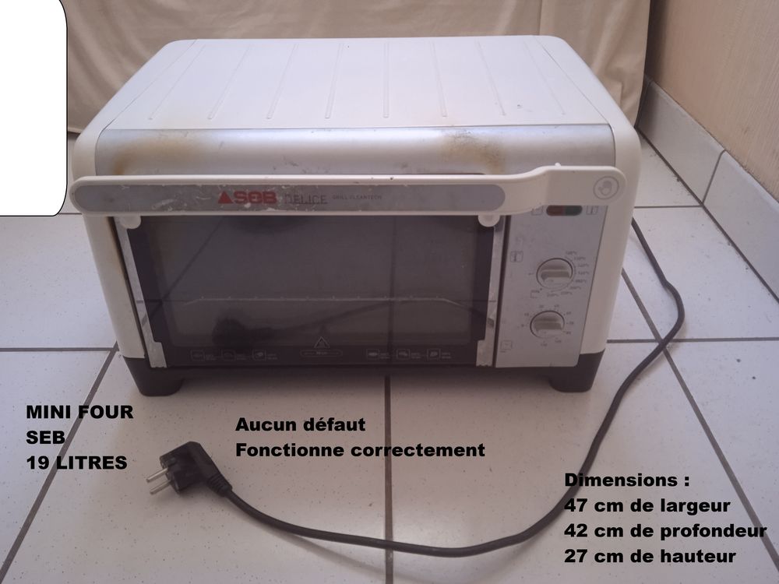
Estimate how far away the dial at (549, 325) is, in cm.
58.8
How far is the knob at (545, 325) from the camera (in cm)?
58.8
